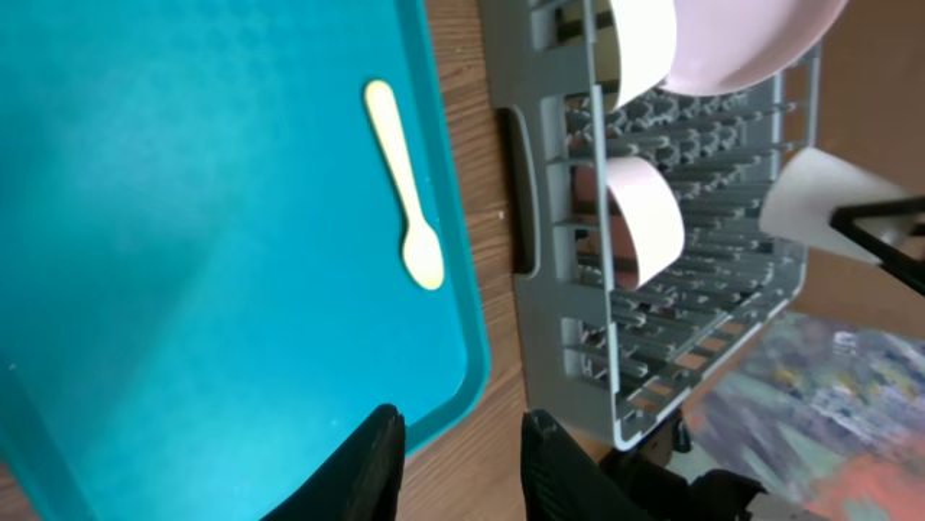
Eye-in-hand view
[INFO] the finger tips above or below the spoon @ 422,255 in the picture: below
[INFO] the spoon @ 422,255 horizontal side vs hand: left
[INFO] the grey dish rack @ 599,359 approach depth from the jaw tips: 0.263 m
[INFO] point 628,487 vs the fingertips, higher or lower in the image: lower
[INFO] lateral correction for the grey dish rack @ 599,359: right
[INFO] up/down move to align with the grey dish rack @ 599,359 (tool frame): down 0.187 m
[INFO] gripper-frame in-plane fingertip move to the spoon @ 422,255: left 0.032 m; down 0.086 m
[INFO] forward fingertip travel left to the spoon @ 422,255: 0.264 m
